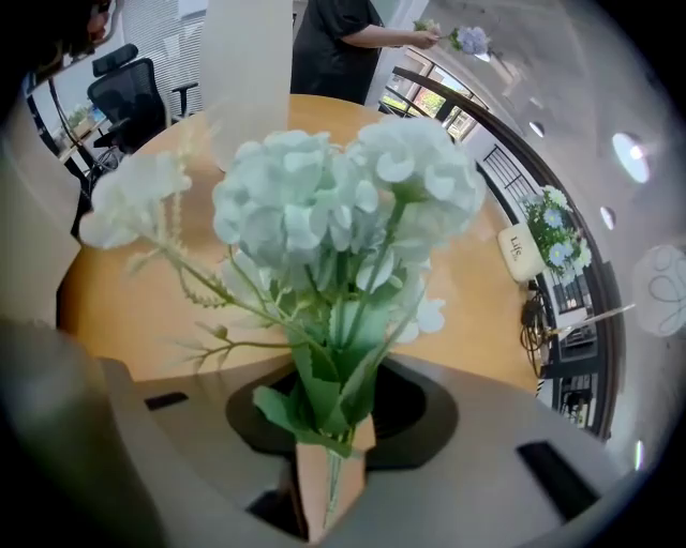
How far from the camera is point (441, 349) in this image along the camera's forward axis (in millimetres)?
140

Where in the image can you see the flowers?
(323, 203)

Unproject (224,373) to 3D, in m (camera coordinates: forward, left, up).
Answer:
(0.085, 0.082, -0.069)

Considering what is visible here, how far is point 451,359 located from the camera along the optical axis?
0.140 m

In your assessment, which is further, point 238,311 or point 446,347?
point 446,347

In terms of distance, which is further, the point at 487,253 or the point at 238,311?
the point at 487,253

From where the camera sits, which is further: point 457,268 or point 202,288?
point 457,268

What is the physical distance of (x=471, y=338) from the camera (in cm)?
15.6

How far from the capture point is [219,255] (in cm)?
11.2

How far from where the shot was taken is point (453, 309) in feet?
0.536

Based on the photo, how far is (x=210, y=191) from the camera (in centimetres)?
13.0

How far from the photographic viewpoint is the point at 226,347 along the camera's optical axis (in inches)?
4.00

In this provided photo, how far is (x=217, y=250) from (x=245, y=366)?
93 mm

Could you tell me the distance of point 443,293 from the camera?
0.167 m

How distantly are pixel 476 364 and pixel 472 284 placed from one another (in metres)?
0.105

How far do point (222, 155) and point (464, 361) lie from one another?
1.126 feet

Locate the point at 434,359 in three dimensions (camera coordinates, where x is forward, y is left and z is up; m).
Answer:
(0.135, -0.087, -0.085)

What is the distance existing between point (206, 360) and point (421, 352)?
18.2 cm
